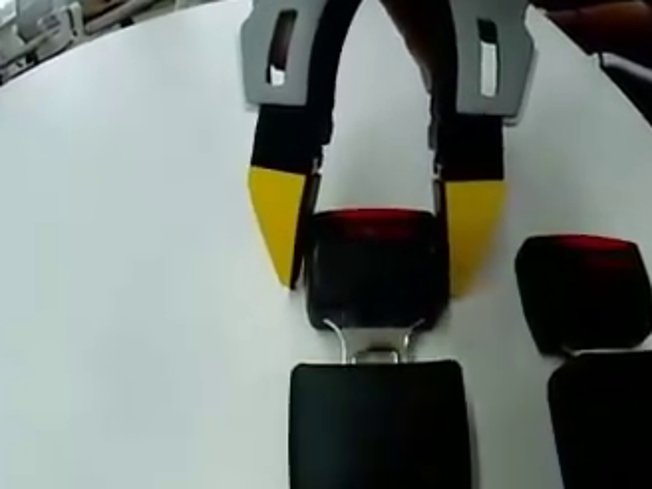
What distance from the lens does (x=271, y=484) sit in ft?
0.39

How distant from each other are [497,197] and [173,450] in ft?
0.47

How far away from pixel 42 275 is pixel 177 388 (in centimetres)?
11.6

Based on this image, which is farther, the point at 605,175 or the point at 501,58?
the point at 605,175

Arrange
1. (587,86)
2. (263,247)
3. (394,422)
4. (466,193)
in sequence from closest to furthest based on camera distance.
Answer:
(394,422), (466,193), (263,247), (587,86)

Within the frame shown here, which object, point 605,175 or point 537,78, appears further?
point 537,78

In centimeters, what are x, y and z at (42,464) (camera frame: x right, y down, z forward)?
(-11.7, 7.7, 12.2)

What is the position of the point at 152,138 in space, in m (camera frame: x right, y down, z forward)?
(-0.114, -0.074, 0.256)

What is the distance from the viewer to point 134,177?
0.23 metres

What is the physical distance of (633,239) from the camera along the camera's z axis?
175 mm

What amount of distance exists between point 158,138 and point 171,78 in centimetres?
9.5

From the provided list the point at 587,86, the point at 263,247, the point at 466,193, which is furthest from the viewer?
the point at 587,86

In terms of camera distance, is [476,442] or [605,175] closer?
[476,442]

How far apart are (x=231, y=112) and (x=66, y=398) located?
7.64 inches

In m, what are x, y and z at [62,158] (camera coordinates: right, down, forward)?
(-0.194, -0.074, 0.264)

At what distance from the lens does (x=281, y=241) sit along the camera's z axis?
15.2cm

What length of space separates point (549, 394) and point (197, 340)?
0.425 ft

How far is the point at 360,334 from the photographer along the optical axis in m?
0.15

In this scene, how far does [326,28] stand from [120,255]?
138 millimetres

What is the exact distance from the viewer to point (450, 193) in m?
0.14

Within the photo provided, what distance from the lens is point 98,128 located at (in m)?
0.28

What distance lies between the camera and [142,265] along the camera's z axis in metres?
0.18

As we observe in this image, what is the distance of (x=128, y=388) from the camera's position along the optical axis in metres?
0.14
